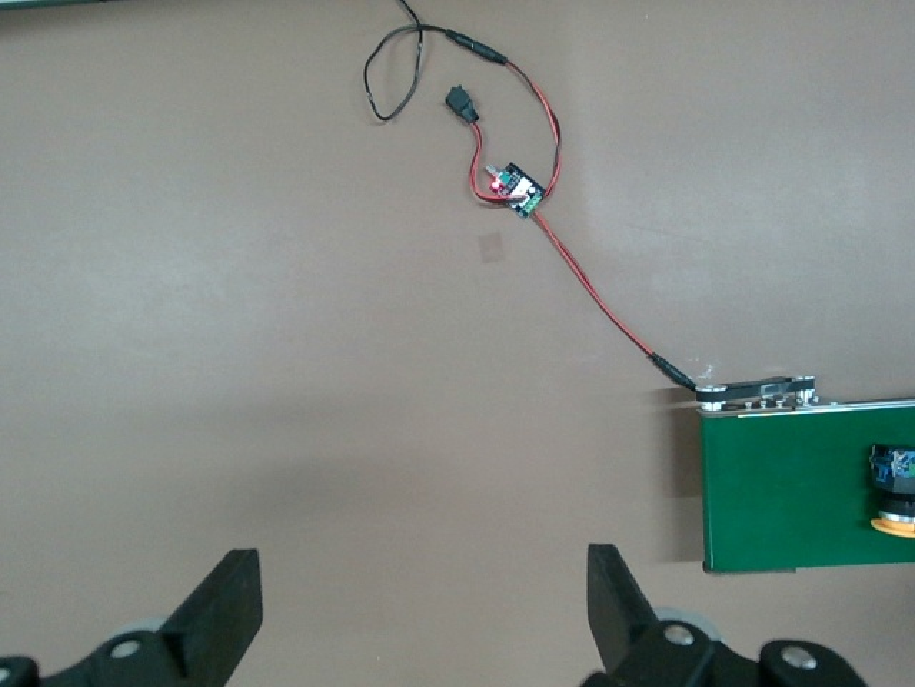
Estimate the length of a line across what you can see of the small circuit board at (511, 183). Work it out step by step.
Real span ≈ 5.9 cm
Endpoints: (492, 167), (535, 205)
Apparent span = √((535 - 492)² + (205 - 167)²) = 57 px
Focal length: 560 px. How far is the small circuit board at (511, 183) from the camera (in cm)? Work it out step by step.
Depth = focal length × real span / apparent span = 560 × 5.9 / 57 = 58.0 cm
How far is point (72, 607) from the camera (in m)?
0.633
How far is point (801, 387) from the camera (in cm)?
52.8
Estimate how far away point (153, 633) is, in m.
0.108
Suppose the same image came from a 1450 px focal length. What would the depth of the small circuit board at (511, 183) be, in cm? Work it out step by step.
Depth = focal length × real span / apparent span = 1450 × 5.9 / 57 = 150.1 cm
